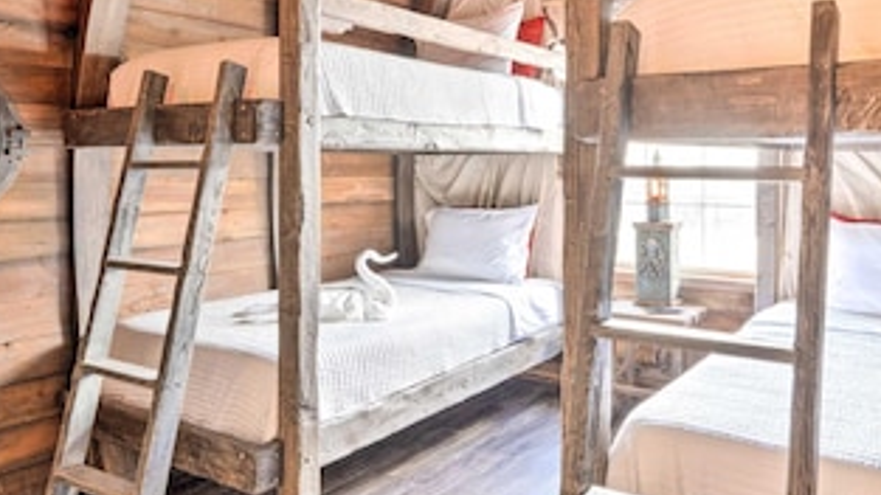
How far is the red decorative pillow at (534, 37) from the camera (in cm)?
427.3
